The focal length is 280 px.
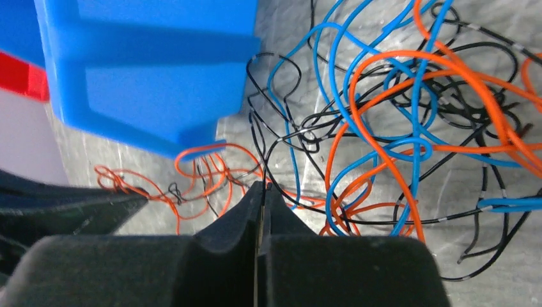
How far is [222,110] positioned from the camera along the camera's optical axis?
185mm

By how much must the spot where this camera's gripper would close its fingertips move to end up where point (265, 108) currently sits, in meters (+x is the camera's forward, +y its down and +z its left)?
(0.041, -0.049, 0.001)

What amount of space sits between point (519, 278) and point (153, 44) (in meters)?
0.19

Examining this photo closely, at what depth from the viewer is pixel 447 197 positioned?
0.13 metres

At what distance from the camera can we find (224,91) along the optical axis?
17.8 cm

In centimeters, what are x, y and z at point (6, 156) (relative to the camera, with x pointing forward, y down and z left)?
(54.8, 0.8, 53.9)

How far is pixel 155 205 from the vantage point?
34.2cm

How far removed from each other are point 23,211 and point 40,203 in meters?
0.01

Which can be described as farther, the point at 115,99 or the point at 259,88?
the point at 259,88

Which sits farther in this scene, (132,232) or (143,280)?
(132,232)

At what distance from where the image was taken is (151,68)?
0.13m

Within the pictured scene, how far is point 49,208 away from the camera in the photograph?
21.3 centimetres

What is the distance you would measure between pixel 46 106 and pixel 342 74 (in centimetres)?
65.5

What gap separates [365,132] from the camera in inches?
4.39

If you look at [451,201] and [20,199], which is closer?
[451,201]

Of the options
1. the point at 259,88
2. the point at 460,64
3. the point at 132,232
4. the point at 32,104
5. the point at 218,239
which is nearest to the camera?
the point at 218,239

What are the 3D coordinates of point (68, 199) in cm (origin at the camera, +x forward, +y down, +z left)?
(22.4, 3.8, 17.0)

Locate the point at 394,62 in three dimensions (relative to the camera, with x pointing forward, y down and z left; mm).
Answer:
(117, -38, -50)

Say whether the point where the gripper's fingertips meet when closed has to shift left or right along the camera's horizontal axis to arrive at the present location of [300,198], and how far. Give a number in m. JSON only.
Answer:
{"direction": "right", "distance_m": 0.022}

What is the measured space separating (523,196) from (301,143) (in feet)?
0.36

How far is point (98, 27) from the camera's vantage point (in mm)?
103

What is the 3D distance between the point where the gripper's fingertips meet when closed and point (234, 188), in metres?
0.09

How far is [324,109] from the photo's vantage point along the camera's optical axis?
0.16 meters

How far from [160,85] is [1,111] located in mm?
638

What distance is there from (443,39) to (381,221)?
0.314ft

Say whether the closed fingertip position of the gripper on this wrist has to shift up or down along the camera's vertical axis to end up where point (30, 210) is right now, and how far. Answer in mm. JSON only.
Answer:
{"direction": "down", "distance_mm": 25}

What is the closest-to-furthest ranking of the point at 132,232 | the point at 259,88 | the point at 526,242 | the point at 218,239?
the point at 218,239, the point at 526,242, the point at 259,88, the point at 132,232
